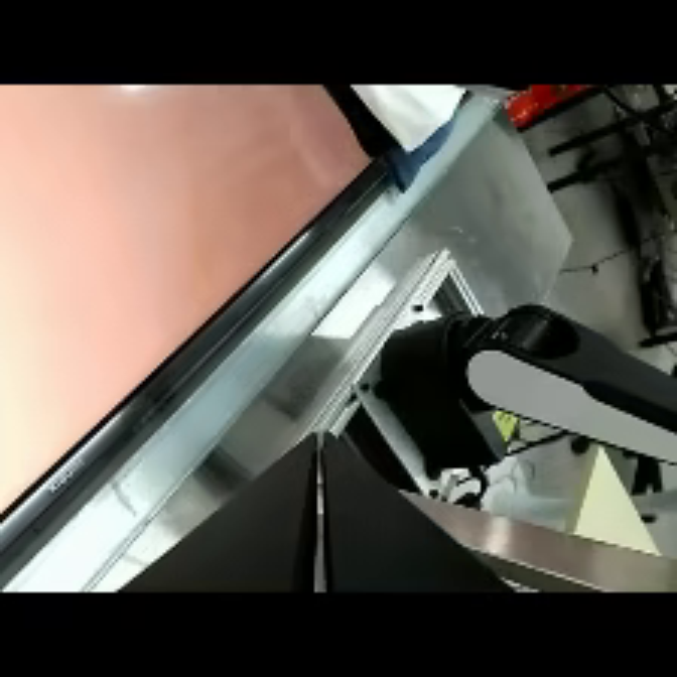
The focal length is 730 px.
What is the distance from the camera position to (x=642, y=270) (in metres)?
3.333

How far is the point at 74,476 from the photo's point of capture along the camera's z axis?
469 mm

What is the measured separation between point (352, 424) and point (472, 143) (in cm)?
47.5

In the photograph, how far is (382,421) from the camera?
2.139 ft

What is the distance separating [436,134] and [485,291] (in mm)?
195

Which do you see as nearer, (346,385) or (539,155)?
(346,385)

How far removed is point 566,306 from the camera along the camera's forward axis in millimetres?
2681

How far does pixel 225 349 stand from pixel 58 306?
0.139m

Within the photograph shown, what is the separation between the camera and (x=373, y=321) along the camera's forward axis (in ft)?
2.317

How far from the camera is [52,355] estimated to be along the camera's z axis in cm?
46.7

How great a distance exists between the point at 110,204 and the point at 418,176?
1.334 feet

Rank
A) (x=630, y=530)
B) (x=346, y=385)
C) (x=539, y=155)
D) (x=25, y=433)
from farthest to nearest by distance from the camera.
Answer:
(x=539, y=155)
(x=630, y=530)
(x=346, y=385)
(x=25, y=433)

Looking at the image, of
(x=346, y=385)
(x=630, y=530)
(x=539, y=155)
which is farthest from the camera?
(x=539, y=155)

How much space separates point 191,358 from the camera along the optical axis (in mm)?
558

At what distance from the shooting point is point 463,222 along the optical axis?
87.7 centimetres

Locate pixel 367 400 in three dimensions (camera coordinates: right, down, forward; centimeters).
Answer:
(4.6, 4.5, 64.5)

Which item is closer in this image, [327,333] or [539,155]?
[327,333]

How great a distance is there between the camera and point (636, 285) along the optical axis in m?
3.238

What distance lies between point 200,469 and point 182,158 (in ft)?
0.818

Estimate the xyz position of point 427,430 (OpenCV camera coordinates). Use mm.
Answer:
(103, 74, 665)

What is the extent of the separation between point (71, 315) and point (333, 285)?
266 millimetres

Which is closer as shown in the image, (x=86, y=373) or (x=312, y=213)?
(x=86, y=373)

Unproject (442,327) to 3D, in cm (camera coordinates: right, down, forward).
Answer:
(11.1, -1.9, 63.5)
